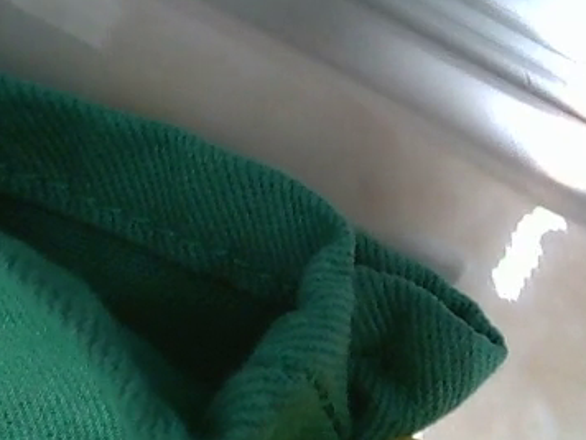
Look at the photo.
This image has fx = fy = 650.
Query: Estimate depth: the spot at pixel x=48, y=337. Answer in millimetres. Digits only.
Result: 92
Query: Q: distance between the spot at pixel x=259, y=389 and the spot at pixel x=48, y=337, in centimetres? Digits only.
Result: 3.2
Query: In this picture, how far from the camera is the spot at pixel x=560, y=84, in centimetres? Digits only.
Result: 9.1
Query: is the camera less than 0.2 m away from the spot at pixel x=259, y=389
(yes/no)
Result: Yes.
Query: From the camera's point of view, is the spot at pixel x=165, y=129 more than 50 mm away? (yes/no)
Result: Yes.
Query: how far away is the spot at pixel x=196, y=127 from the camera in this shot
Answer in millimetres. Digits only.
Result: 88
